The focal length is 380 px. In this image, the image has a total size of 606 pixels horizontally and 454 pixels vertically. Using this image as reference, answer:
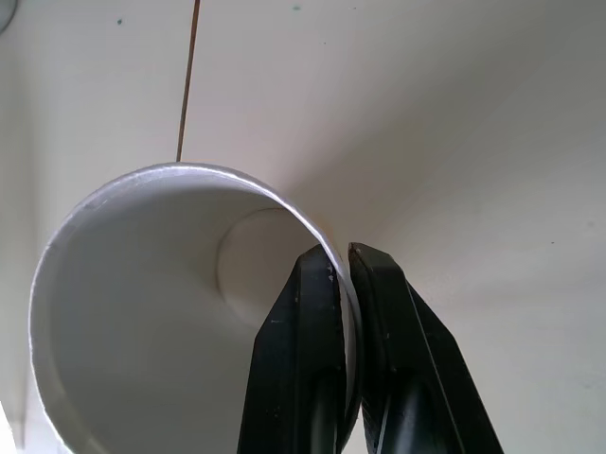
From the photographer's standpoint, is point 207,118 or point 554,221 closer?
point 554,221

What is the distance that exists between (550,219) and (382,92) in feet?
0.26

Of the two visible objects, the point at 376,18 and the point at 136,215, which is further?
the point at 376,18

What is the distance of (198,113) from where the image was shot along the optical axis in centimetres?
17.5

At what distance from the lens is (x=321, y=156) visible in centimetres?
15.7

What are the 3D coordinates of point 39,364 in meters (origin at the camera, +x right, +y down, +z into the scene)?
(-0.055, 0.028, 0.077)

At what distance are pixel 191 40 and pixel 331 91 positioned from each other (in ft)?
0.24

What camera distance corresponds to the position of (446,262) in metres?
0.14

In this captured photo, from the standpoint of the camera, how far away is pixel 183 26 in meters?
0.18

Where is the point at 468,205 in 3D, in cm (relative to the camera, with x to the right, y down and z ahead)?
(6.2, -0.8, 14.0)

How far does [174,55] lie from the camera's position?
178 millimetres

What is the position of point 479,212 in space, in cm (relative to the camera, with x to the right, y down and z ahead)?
(6.6, -0.6, 13.9)

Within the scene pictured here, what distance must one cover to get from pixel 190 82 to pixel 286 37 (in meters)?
0.05

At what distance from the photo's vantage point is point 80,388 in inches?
3.16

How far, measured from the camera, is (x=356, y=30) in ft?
0.50

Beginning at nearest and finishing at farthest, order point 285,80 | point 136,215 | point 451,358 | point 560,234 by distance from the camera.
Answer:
point 451,358 < point 136,215 < point 560,234 < point 285,80

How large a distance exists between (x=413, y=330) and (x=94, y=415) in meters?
0.07

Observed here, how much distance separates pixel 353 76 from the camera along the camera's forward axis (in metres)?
0.15

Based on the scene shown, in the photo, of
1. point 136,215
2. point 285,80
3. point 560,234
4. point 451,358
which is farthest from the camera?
point 285,80

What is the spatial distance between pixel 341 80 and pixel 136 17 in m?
0.11

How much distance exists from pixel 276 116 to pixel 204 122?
0.04 meters

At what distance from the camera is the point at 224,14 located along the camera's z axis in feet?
0.56

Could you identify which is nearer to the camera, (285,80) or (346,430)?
(346,430)
